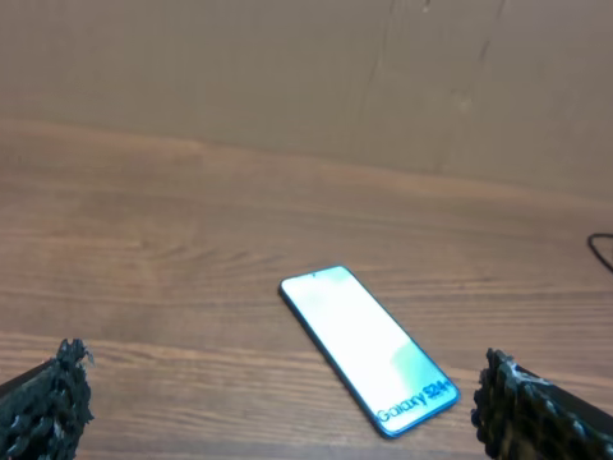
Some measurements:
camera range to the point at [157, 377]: 28.1 cm
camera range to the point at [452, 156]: 66.3 cm
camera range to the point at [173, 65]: 54.9 cm
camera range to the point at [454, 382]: 33.0 cm
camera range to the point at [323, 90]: 58.6 cm
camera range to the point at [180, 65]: 55.0 cm
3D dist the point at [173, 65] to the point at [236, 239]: 28.1 cm
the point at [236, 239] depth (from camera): 42.9 cm
